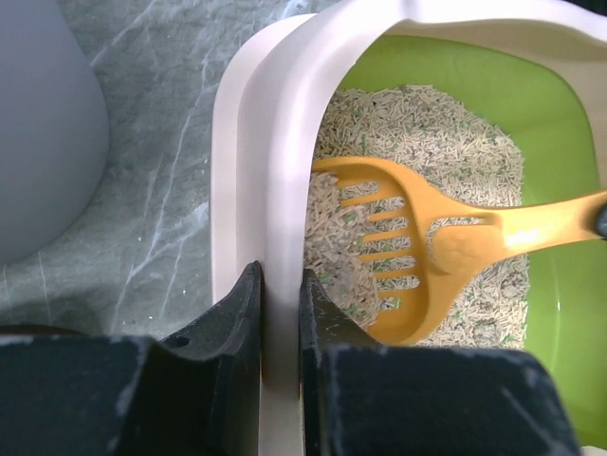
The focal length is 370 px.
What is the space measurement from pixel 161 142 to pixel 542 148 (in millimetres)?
292

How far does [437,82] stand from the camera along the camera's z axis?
27.0 centimetres

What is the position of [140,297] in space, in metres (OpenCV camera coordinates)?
(-0.117, 0.049, 0.269)

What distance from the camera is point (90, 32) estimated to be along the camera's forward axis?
268 millimetres

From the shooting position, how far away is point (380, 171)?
191 mm

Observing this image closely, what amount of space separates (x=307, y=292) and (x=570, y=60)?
0.756 ft

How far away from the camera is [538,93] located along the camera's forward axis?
25.9 cm

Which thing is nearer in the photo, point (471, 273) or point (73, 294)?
point (471, 273)

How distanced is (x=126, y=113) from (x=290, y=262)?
0.214 m

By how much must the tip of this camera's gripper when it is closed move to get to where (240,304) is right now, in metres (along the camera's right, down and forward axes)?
(-0.011, 0.002, -0.048)

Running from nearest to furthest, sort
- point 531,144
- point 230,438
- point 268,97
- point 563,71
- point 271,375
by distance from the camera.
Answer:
point 230,438, point 271,375, point 268,97, point 563,71, point 531,144

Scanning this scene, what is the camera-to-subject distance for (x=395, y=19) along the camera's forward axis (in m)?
0.136

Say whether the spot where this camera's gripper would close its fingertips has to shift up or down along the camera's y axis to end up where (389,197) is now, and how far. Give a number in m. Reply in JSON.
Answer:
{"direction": "up", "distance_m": 0.035}

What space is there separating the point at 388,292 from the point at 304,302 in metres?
0.112

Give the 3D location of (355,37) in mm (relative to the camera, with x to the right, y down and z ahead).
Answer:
(19, -67, 129)

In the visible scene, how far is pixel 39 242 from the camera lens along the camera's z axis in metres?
0.245

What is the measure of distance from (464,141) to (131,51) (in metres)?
0.264

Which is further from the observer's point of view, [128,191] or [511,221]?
[128,191]

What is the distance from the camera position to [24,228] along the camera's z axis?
213mm

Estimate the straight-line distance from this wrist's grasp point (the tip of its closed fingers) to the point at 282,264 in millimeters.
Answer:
23

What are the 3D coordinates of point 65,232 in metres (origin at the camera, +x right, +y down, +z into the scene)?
(-0.167, 0.001, 0.260)

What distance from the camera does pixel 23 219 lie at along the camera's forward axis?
204mm

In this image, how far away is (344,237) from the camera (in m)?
0.218

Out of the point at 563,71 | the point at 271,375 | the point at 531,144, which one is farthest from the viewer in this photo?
the point at 531,144

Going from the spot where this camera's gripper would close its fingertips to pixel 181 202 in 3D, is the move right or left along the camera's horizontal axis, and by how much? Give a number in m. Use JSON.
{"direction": "left", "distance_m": 0.084}

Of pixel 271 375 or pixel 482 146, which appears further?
pixel 482 146

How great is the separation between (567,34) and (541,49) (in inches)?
1.13
